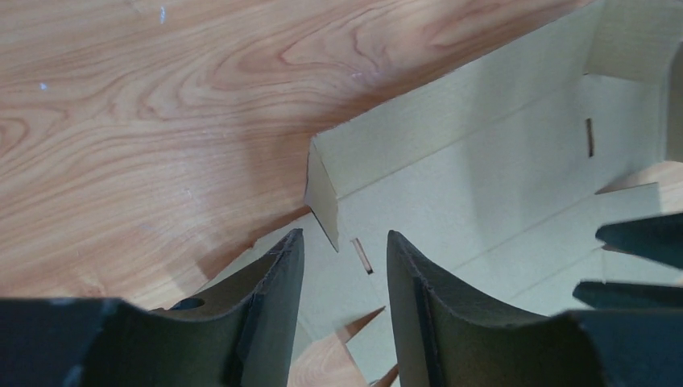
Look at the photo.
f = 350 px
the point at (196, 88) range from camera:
176 mm
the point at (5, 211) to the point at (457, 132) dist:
247 mm
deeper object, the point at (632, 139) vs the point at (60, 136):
the point at (632, 139)
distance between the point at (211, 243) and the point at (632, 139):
299 mm
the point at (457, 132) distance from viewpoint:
212 mm
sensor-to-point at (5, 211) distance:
173 mm
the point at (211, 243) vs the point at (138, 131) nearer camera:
the point at (138, 131)
